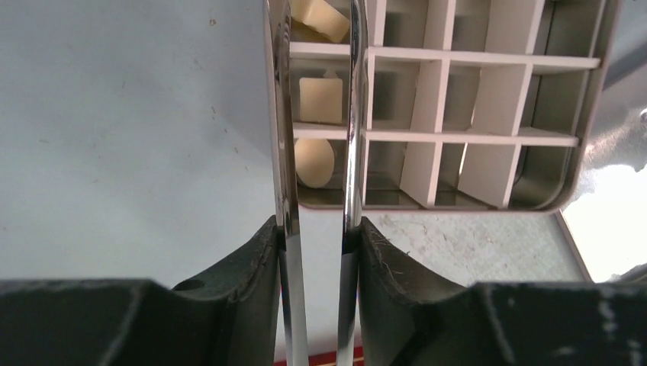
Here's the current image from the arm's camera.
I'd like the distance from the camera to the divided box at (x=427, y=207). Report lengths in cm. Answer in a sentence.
The camera depth at the divided box at (x=427, y=207) is 20.4 centimeters.

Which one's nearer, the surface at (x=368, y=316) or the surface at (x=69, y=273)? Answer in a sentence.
When the surface at (x=368, y=316) and the surface at (x=69, y=273) are compared by distance to the camera, the closer is the surface at (x=368, y=316).

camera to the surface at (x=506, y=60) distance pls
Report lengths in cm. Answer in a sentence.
The camera is separated from the surface at (x=506, y=60) by 18.3 centimeters.

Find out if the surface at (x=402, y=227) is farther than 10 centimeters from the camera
yes

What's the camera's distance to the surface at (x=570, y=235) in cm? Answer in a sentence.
Looking through the camera, the surface at (x=570, y=235) is about 27.1 centimeters away.

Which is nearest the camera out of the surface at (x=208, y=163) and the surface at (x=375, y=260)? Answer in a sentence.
Out of the surface at (x=208, y=163) and the surface at (x=375, y=260), closest to the camera is the surface at (x=375, y=260).

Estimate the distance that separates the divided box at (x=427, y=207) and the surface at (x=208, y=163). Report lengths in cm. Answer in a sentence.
The real-world distance between the divided box at (x=427, y=207) and the surface at (x=208, y=163) is approximately 15.6 centimeters.

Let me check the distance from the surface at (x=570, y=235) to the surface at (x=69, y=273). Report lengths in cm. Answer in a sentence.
The surface at (x=69, y=273) lies at a distance from the surface at (x=570, y=235) of about 40.5 centimeters.

